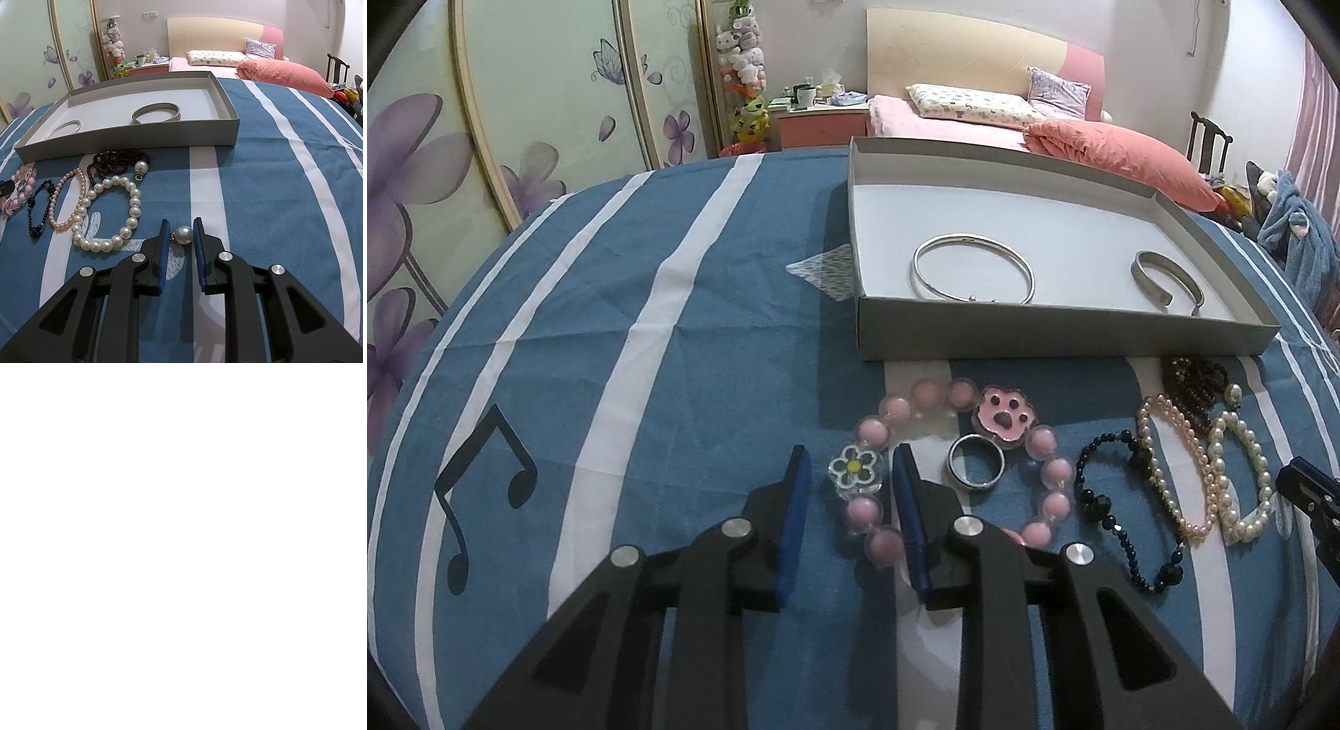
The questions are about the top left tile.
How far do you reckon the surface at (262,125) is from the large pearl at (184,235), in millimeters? Approximately 189 millimeters.
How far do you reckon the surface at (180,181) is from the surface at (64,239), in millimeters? Approximately 123 millimeters.
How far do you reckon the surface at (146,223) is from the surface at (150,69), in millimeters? Approximately 1957 millimeters.
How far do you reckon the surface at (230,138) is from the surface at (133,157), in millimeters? Approximately 105 millimeters.
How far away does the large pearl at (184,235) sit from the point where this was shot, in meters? Approximately 0.117 meters.
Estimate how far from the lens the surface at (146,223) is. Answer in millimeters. Approximately 133 millimeters.
